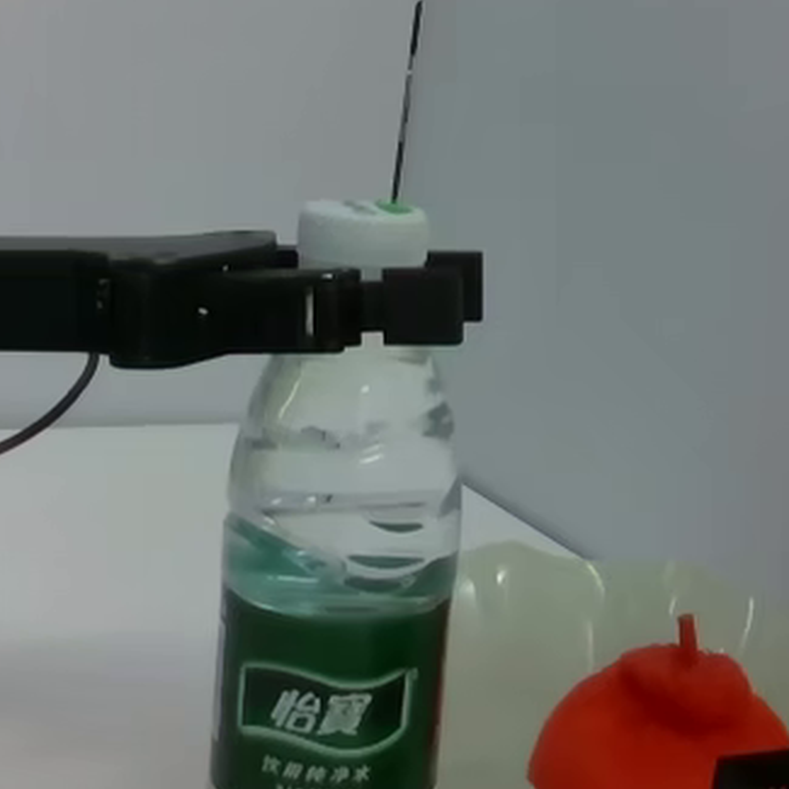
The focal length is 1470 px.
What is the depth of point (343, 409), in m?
0.395
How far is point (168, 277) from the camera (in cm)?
36.2
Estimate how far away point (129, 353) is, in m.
0.361
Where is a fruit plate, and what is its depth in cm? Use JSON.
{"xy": [540, 620], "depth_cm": 57.4}
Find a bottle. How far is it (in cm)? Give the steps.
Pixel: (345, 486)
Opposite edges: (223, 595), (448, 608)
Apparent size = sqrt((448 - 223)^2 + (608 - 595)^2) = 225 px
Real size: about 6.1 cm
Depth = focal length * real size / apparent size = 1470 * 6.1 / 225 = 39.9 cm
